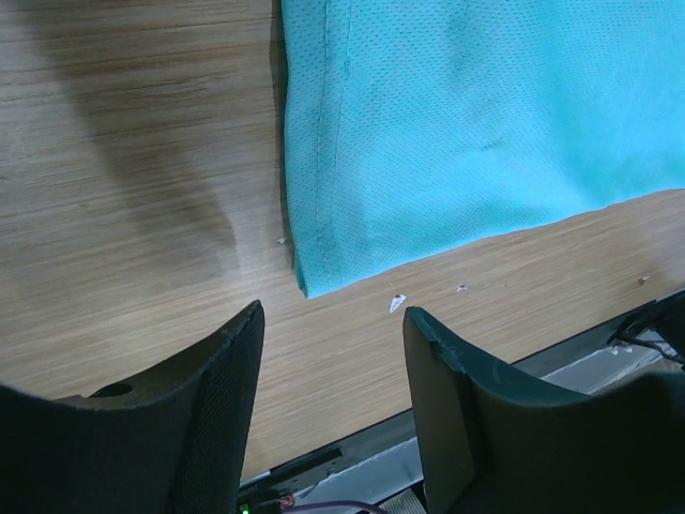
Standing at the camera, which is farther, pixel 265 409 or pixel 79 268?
pixel 265 409

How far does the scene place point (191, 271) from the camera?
0.148m

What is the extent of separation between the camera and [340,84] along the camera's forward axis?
0.382 feet

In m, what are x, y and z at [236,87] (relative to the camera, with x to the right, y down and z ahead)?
(-0.027, -0.043, 0.106)

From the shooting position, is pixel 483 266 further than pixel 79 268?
Yes

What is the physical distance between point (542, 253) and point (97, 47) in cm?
26.1

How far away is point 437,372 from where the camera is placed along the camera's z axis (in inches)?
3.81

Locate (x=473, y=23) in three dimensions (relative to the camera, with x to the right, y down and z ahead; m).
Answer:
(0.037, -0.068, 0.119)

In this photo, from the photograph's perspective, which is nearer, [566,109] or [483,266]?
[566,109]

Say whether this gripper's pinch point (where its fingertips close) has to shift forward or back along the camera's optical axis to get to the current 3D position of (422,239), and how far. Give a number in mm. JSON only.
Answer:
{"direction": "forward", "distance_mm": 32}

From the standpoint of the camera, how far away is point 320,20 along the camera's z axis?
0.101 m

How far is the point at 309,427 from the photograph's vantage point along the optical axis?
1.101 feet

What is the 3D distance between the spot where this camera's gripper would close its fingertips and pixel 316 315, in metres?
0.061

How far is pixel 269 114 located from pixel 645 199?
0.276 metres

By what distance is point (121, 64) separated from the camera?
3.58 inches

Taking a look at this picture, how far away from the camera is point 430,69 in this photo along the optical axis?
0.126 metres

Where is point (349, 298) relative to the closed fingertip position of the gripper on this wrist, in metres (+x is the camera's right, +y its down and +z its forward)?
(0.006, 0.001, 0.060)

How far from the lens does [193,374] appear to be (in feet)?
0.275

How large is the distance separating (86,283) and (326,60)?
0.100 metres

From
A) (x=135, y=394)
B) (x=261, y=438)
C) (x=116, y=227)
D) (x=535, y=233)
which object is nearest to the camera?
(x=135, y=394)

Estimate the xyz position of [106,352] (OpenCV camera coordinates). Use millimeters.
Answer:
(-92, 36, 162)

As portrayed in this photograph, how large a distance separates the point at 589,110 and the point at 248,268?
0.154 metres

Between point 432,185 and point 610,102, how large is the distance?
8.7 cm

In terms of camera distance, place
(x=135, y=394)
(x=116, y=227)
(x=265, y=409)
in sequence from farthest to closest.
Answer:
1. (x=265, y=409)
2. (x=116, y=227)
3. (x=135, y=394)

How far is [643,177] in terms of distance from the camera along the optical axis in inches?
9.25

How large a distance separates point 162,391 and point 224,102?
0.236 feet

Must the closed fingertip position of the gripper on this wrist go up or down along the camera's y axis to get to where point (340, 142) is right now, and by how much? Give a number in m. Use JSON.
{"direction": "up", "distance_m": 0.055}
